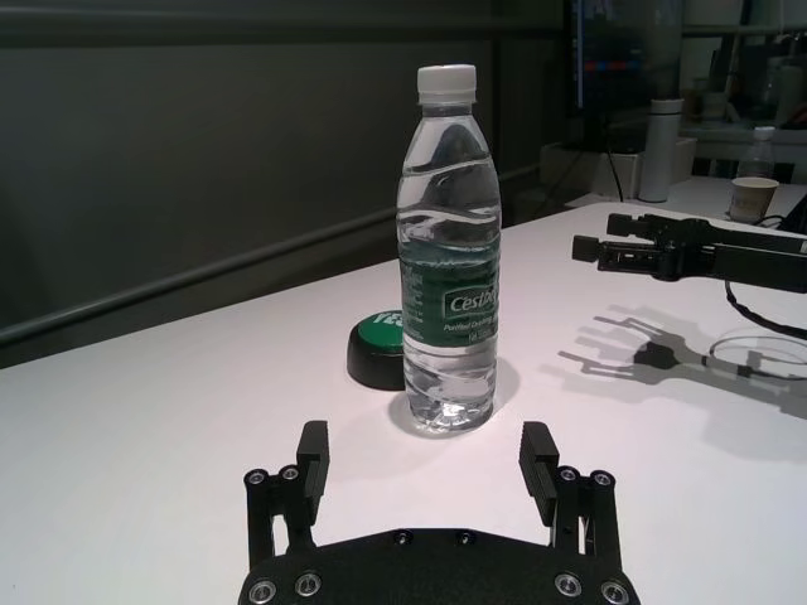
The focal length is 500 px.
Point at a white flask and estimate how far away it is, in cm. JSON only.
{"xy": [658, 151], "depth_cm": 108.3}
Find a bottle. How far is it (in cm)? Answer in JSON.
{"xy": [450, 279], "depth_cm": 29.1}
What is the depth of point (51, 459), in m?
0.334
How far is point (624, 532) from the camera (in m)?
0.262
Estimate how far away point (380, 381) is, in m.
0.391
